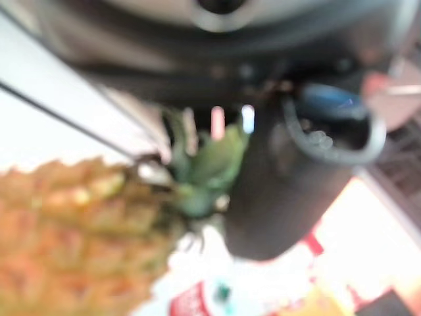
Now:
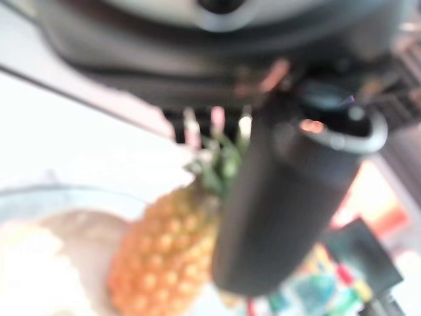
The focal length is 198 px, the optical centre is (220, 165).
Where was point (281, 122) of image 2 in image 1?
on the gripper
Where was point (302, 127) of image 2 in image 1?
moved
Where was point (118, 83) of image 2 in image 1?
on the gripper
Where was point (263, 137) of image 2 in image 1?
on the gripper
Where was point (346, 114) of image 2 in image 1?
on the gripper
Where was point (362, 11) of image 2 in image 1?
on the gripper
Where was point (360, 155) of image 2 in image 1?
on the gripper
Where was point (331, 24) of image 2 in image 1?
on the gripper
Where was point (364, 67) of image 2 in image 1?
on the gripper
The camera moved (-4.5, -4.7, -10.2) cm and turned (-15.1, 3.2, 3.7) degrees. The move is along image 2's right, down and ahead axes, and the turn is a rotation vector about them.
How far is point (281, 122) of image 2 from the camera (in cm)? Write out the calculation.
Same point in image 1: it moves with the camera, so can't triangulate
Estimated depth ≈ 5.0 cm
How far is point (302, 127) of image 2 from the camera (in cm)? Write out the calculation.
Same point in image 1: it moved, so can't triangulate
Estimated depth ≈ 4.6 cm
